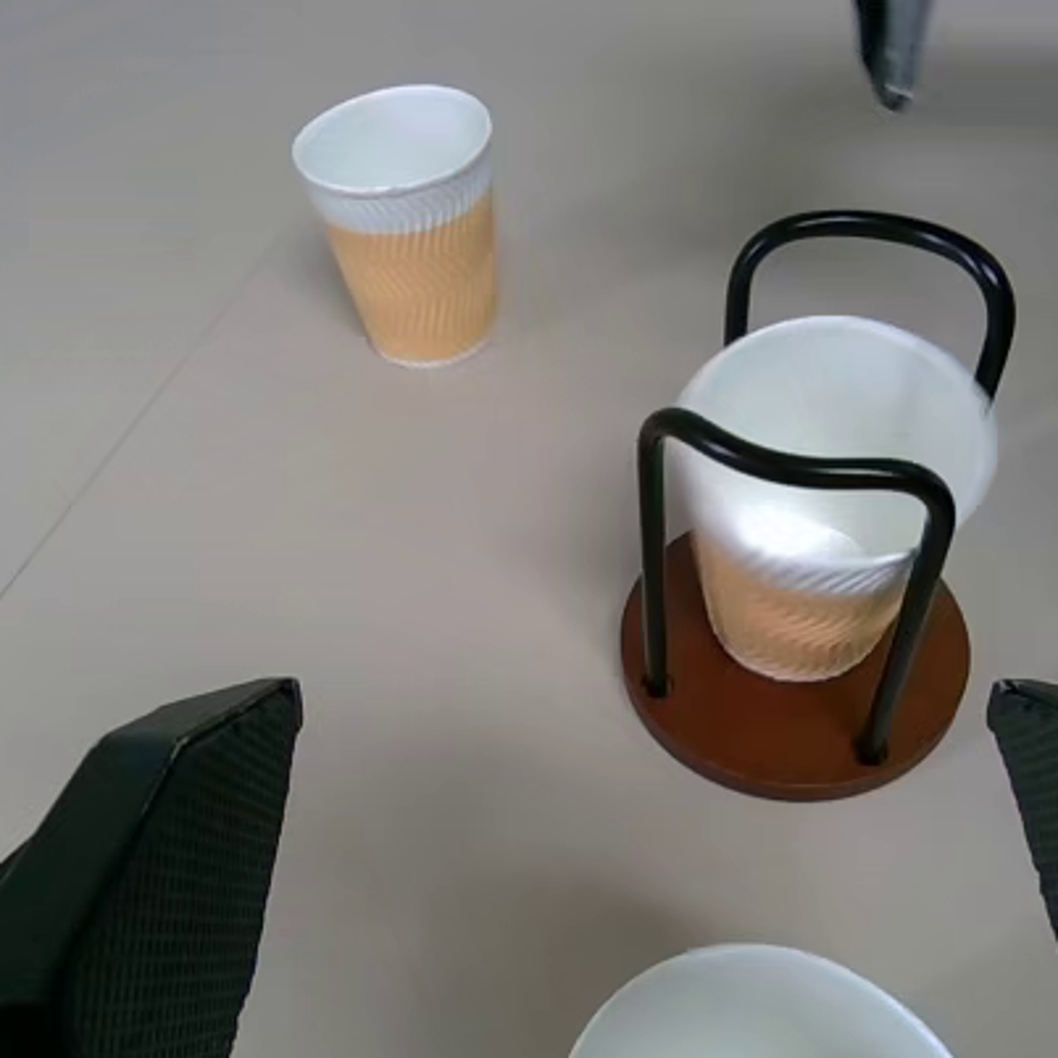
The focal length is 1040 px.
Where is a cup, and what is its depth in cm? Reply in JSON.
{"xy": [396, 169], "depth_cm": 39.1}
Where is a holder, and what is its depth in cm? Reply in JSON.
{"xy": [772, 738], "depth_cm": 30.3}
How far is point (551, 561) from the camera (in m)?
0.358
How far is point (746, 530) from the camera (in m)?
0.251
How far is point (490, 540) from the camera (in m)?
0.368
